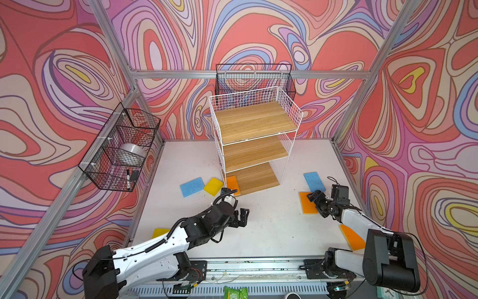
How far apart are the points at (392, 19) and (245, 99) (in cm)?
71.3
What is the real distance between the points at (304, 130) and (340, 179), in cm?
39.0
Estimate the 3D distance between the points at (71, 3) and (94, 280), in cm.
85.7
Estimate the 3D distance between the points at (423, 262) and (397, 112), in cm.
59.1
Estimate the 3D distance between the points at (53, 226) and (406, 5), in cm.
144.2
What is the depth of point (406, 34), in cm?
75.6
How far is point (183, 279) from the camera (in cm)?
71.5
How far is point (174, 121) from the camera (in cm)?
115.4
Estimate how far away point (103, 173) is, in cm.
70.7
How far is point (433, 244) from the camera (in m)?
0.636
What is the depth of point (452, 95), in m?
0.586
